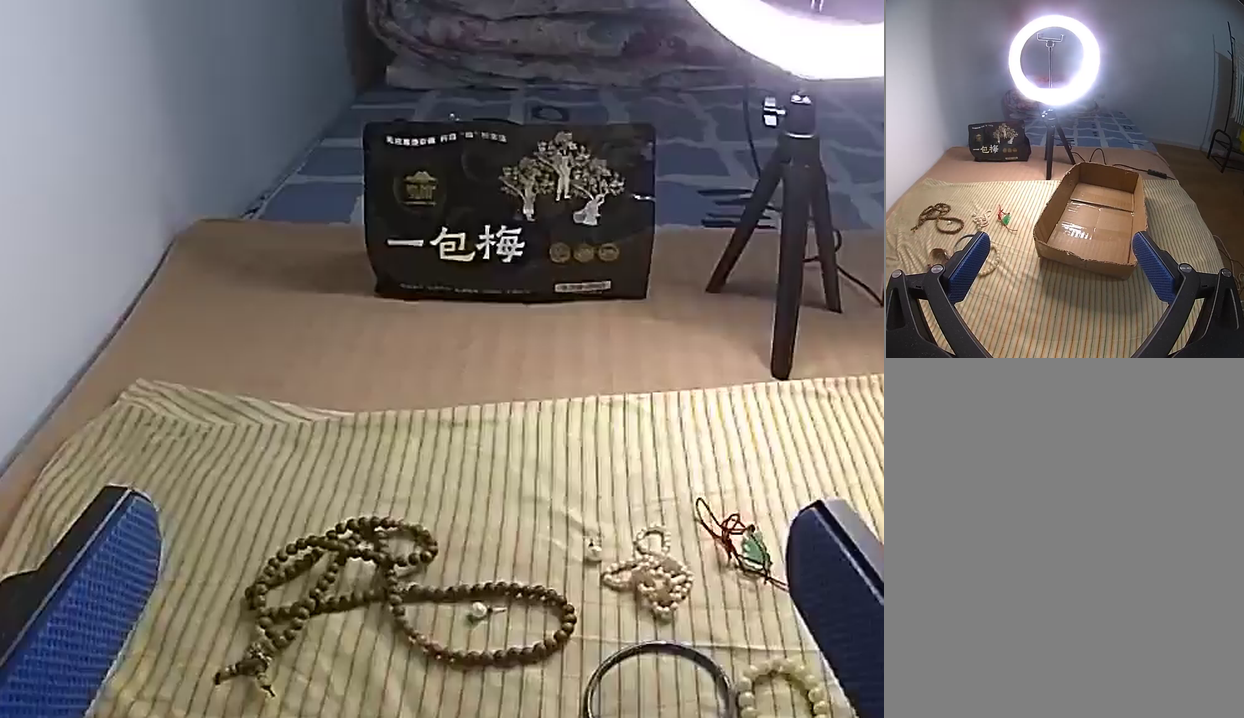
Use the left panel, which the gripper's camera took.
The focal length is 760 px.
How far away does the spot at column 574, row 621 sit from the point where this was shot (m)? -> I'd say 0.366 m.
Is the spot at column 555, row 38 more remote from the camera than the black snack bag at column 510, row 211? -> Yes.
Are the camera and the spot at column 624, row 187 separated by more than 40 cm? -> Yes.
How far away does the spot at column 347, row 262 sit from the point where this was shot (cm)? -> Looks like 70.1 cm.
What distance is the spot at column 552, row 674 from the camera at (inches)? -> Roughly 13.5 in.
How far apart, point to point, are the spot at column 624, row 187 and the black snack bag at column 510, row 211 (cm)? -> About 9.4 cm apart.
